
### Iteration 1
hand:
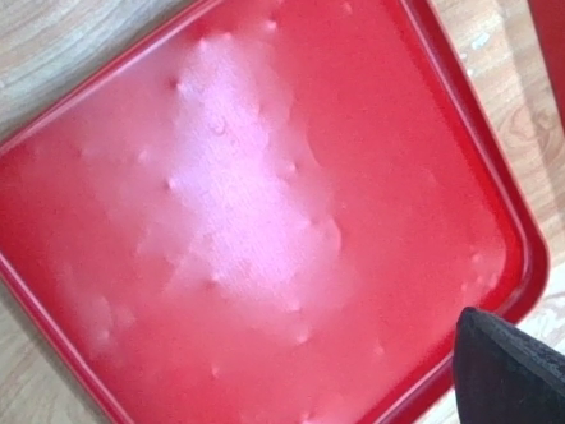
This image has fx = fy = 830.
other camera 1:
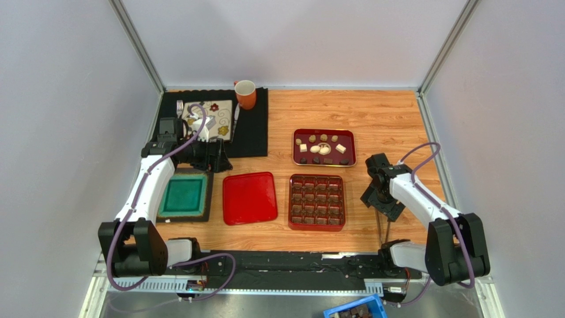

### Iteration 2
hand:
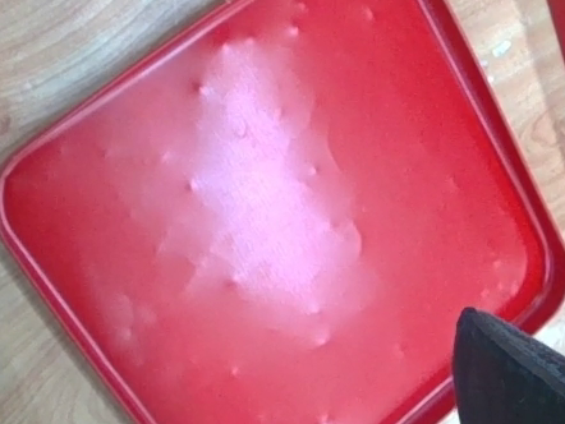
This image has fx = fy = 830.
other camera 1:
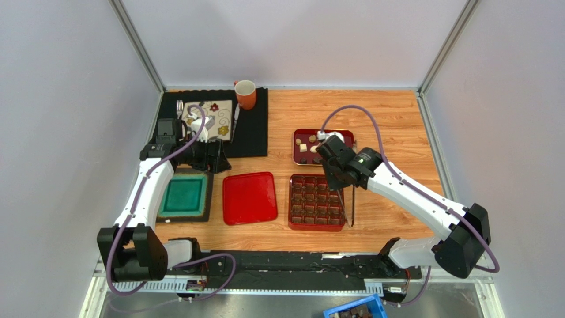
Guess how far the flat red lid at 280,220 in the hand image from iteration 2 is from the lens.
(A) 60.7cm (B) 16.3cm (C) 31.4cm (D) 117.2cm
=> C
